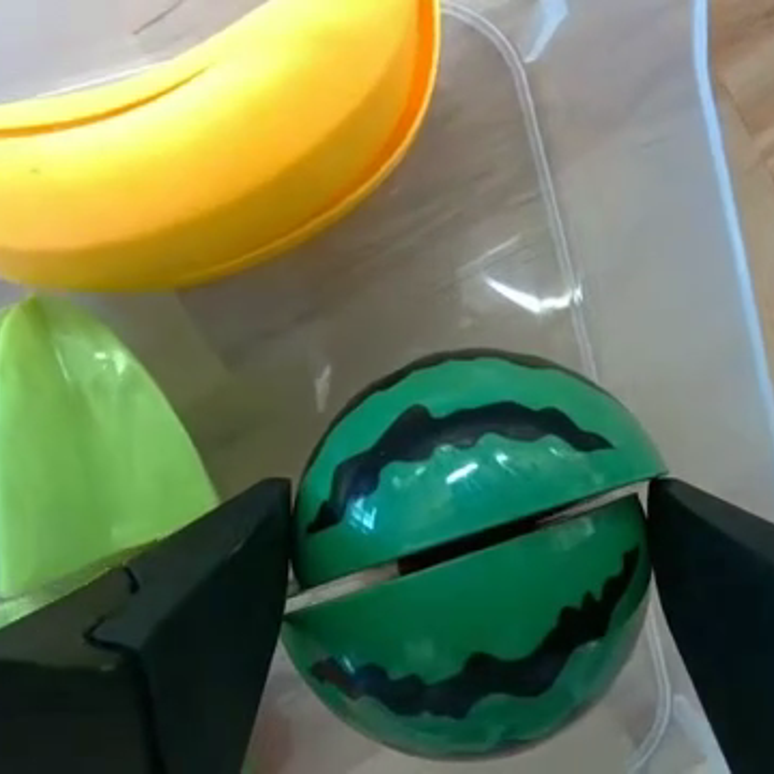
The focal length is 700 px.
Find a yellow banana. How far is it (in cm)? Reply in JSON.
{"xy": [155, 153], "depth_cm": 10.1}
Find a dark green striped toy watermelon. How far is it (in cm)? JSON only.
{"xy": [469, 560], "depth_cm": 8.6}
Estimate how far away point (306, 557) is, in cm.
9.6
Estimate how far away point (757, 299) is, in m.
0.148
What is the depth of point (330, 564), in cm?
9.2
